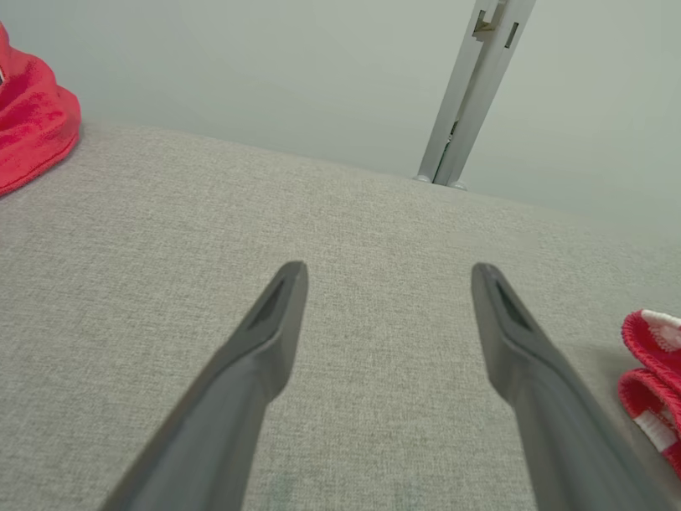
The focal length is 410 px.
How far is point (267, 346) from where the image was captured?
79 millimetres

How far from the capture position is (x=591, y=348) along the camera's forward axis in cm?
24.1

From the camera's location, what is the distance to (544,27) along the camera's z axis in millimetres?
549

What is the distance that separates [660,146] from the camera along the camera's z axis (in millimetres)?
656

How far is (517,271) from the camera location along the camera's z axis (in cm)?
29.0

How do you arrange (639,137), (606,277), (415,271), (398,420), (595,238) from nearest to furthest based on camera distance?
1. (398,420)
2. (415,271)
3. (606,277)
4. (595,238)
5. (639,137)

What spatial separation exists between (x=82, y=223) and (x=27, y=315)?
0.072 m

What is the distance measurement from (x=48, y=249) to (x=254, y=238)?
0.109 m

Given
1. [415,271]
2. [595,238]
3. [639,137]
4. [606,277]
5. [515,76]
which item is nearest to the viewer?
[415,271]

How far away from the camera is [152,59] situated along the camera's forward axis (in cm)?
58.8

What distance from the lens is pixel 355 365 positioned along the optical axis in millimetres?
203

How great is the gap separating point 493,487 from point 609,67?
66.5 centimetres

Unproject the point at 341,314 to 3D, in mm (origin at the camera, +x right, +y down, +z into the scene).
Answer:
(1, 33, 227)

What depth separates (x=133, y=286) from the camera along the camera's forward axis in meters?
0.219

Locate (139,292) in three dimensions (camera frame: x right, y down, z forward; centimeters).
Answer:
(-10.2, 1.9, 21.6)

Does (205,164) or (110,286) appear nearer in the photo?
(110,286)

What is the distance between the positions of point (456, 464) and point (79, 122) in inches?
14.12

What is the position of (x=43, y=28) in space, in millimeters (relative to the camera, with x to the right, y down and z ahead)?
(-402, -308, 563)

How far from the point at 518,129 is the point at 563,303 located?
0.470 m

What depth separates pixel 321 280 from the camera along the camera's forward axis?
24.5cm

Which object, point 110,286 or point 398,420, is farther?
point 110,286

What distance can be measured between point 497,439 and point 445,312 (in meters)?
0.078

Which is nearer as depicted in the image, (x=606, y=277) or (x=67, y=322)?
(x=67, y=322)
